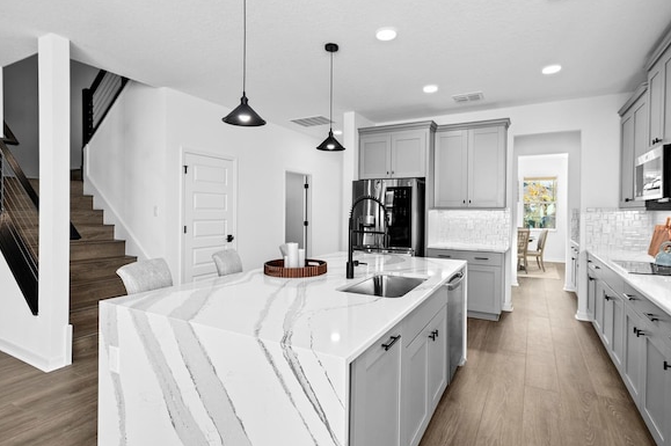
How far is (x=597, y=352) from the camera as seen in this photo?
331 centimetres

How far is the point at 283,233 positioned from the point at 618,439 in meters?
4.78

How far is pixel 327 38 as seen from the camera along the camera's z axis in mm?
2991

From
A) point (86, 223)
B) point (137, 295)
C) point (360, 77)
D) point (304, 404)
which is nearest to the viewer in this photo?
point (304, 404)

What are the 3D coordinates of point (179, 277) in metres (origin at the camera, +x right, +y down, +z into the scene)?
(-1.86, 0.65, 4.45)

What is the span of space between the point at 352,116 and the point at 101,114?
334cm

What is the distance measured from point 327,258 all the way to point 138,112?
316 centimetres

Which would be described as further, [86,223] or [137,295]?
[86,223]

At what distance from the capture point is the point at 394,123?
5614mm

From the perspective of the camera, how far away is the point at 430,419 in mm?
2214

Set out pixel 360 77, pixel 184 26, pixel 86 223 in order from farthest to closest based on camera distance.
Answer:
pixel 86 223
pixel 360 77
pixel 184 26

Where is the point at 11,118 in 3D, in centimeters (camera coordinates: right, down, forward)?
(-459, -148, 537)

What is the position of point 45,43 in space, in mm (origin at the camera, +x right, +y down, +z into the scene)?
(-2364, -1469, 3091)

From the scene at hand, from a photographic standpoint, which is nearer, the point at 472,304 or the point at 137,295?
the point at 137,295

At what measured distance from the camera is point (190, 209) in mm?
4574

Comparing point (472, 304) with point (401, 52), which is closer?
point (401, 52)

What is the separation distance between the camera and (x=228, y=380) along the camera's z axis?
1.33 meters

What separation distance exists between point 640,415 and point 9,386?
14.3 feet

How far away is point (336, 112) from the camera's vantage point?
5179mm

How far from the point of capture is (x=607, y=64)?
11.0 ft

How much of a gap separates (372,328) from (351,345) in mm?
181

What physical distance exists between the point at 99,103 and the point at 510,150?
5.53m

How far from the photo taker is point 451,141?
4.83m
